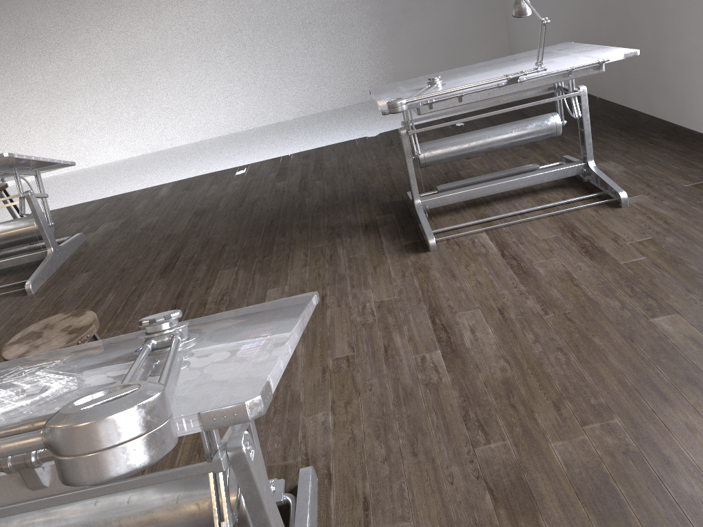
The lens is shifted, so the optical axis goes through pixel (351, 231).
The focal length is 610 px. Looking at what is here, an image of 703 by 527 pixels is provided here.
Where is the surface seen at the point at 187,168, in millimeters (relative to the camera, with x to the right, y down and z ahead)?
(-1780, -688, 6609)

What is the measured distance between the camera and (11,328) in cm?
355

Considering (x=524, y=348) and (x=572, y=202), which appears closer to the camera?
(x=524, y=348)

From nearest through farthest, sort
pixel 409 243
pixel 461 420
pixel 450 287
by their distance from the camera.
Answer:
1. pixel 461 420
2. pixel 450 287
3. pixel 409 243

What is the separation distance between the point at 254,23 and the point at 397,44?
1819mm

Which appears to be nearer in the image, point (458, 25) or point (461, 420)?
point (461, 420)

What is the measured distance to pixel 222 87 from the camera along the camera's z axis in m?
7.82

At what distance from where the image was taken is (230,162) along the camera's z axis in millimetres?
6411

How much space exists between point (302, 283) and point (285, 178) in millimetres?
2217

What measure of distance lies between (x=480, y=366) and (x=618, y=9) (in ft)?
12.1

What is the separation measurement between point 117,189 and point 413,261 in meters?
4.35

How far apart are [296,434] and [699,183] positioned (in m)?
2.54

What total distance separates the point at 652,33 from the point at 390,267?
2.74m

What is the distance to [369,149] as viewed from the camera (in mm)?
5553

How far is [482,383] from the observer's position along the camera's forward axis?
2120 mm

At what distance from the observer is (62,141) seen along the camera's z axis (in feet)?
26.1

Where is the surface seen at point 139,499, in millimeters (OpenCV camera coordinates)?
(-506, 639, 1449)

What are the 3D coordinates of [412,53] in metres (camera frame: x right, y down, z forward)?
(0.79, -2.29, 7.79)

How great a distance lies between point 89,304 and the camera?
362 cm

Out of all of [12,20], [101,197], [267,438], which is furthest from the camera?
[12,20]

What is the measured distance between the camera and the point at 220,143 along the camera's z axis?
758 centimetres

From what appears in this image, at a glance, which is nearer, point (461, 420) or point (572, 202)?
point (461, 420)

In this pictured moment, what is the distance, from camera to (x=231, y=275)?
3535 millimetres
